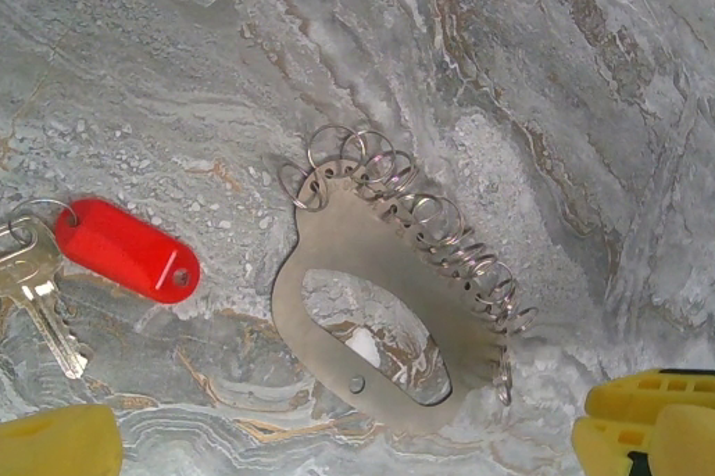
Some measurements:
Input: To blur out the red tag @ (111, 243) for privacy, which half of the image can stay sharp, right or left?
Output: right
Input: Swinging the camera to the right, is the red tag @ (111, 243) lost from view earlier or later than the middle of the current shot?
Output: earlier
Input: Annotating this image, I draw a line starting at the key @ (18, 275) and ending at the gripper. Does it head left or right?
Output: right
